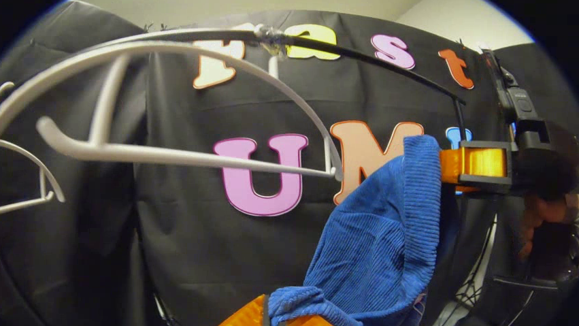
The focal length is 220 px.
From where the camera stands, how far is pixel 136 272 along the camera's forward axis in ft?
1.837

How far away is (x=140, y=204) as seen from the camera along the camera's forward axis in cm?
67.3

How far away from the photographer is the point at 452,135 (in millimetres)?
683

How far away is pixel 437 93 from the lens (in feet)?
2.432

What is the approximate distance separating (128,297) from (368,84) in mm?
1229

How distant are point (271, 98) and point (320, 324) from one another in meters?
0.698

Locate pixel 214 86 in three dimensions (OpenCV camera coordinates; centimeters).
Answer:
(-26.1, -32.2, 71.4)

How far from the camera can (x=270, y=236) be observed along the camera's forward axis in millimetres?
645

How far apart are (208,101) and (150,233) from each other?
1.939 ft

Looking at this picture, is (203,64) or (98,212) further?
(203,64)

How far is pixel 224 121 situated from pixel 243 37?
0.532 m

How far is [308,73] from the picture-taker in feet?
2.251

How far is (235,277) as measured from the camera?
2.040 ft

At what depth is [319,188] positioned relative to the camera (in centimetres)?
65.9

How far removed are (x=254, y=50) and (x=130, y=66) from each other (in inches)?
20.28

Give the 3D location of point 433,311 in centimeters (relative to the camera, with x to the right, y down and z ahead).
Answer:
(56.8, 59.1, 49.4)

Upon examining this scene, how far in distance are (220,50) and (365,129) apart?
62.0 cm

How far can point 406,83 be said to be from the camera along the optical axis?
2.346ft

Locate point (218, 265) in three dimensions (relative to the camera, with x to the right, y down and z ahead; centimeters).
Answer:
(-24.2, 39.0, 63.0)

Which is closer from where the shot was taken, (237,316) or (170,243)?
(237,316)

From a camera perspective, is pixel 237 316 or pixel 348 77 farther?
pixel 348 77

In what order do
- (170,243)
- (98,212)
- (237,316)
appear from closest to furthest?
(237,316) → (98,212) → (170,243)

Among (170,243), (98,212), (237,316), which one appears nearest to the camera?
(237,316)
